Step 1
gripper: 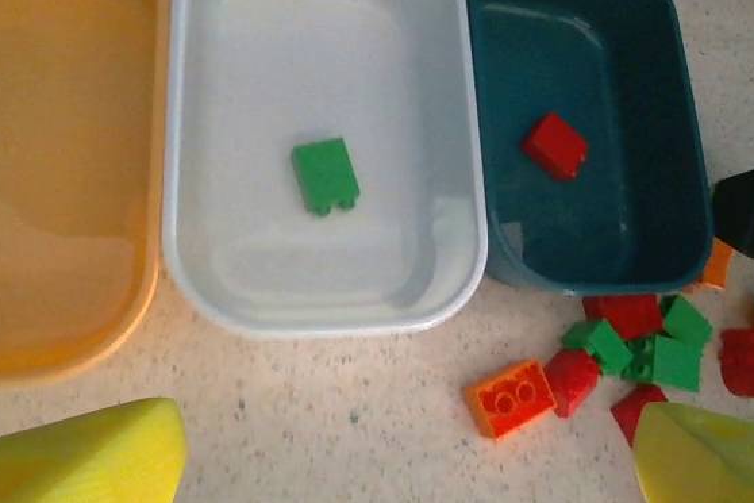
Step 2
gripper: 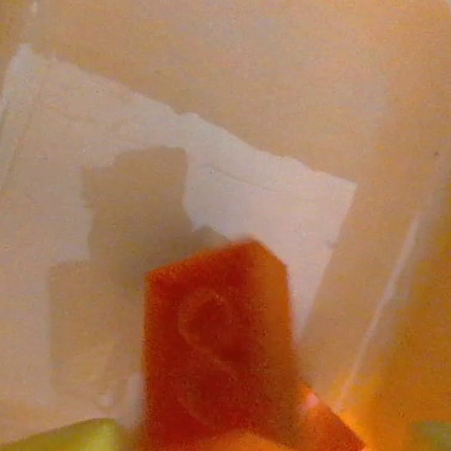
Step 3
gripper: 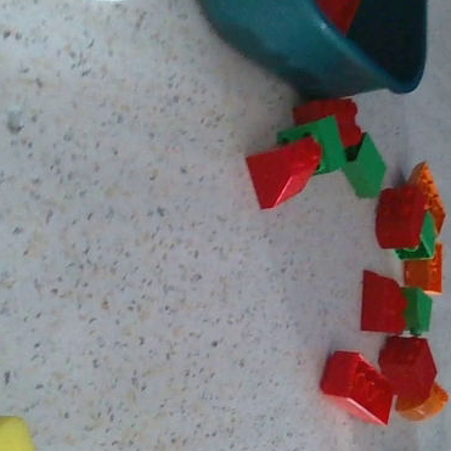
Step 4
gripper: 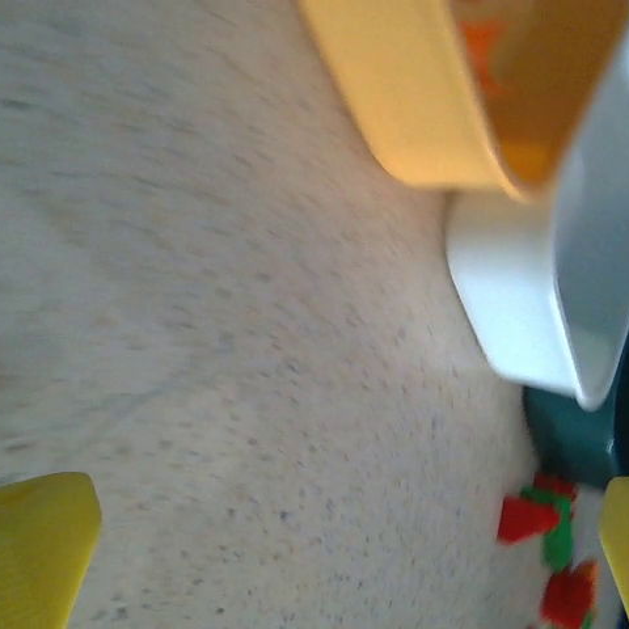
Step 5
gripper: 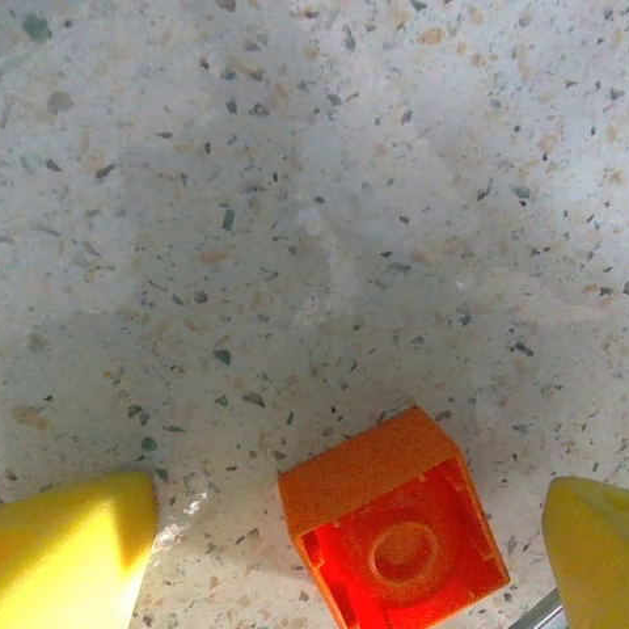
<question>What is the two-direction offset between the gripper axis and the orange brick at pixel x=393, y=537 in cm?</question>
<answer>right 0.8 / down 0.4</answer>
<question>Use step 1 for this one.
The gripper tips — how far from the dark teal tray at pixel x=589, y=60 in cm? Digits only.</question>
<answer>39.7</answer>
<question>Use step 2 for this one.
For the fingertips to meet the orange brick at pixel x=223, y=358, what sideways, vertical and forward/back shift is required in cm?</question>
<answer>left 0.9 / up 0.9 / forward 1.6</answer>
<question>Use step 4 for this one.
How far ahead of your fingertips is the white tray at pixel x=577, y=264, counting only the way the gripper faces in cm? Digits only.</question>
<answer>31.1</answer>
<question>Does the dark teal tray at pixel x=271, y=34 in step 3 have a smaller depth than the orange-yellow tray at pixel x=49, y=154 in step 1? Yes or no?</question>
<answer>yes</answer>
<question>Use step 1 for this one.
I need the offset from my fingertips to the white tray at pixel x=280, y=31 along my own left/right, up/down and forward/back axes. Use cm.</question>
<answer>left 8.5 / up 3.5 / forward 29.5</answer>
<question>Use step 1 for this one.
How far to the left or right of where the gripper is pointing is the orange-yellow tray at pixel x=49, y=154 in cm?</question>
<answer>left 19.8</answer>
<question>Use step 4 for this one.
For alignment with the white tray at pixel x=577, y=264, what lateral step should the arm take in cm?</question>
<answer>right 18.0</answer>
